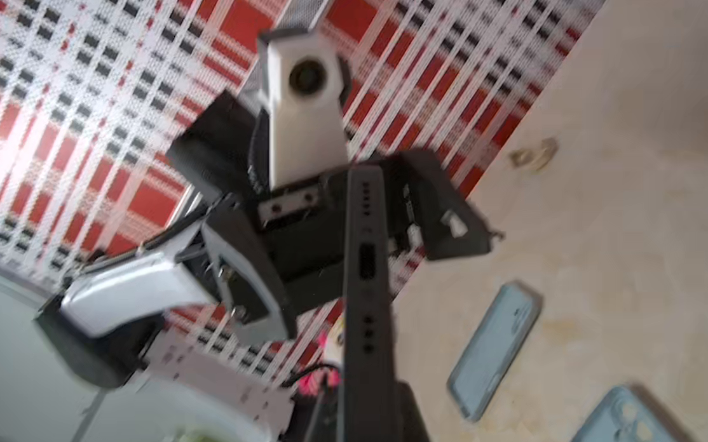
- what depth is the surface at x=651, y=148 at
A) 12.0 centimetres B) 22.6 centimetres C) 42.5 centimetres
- C) 42.5 centimetres
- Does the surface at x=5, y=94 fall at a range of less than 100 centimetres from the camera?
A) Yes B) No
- A) Yes
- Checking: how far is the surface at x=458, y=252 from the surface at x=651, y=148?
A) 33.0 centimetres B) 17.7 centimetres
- A) 33.0 centimetres
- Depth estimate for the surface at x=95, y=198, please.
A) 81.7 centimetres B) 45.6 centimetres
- A) 81.7 centimetres
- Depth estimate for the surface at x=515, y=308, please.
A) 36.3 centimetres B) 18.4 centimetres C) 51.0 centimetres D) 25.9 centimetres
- C) 51.0 centimetres
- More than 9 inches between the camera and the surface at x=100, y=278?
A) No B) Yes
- B) Yes
